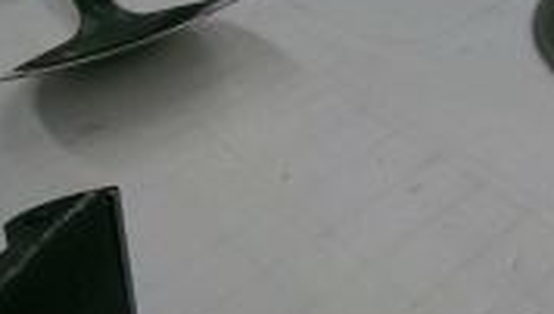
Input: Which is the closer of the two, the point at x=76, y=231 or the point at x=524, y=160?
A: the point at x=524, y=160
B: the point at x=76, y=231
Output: B: the point at x=76, y=231
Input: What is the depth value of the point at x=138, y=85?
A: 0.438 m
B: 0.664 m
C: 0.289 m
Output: C: 0.289 m
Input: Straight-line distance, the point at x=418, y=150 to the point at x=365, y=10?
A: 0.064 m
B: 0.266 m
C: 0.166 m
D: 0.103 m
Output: D: 0.103 m
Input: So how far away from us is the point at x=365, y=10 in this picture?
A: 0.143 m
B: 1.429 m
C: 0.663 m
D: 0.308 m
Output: D: 0.308 m
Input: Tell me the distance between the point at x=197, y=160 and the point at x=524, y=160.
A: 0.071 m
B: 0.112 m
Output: B: 0.112 m
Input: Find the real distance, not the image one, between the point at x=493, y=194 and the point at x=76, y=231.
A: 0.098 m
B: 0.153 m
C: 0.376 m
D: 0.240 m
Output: B: 0.153 m
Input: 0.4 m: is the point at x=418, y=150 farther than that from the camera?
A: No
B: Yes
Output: A: No
